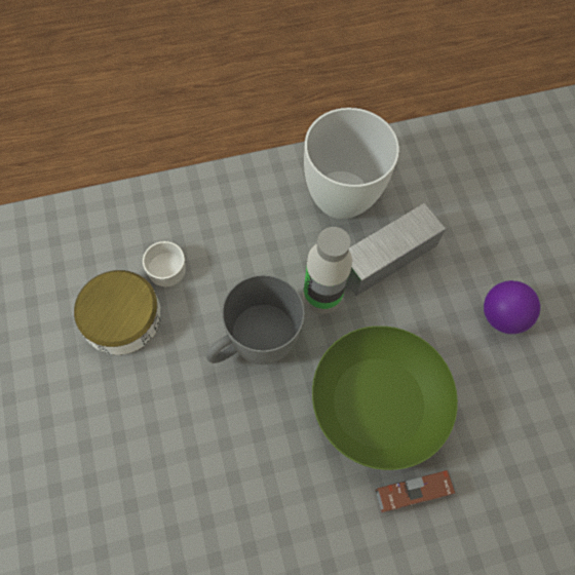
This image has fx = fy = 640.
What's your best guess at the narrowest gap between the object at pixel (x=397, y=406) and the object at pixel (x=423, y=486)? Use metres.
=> 0.016
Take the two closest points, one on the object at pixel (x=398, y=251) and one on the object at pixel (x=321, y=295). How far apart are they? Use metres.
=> 0.008
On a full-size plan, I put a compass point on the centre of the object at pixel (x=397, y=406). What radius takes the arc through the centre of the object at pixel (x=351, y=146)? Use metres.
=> 0.249
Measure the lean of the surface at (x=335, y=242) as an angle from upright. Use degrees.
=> 90
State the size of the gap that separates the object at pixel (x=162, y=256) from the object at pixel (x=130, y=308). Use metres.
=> 0.008
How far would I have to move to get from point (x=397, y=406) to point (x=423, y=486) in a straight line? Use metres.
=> 0.082
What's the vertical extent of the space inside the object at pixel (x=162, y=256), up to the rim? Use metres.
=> 0.023
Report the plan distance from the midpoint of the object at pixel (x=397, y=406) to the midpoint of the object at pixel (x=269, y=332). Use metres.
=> 0.140
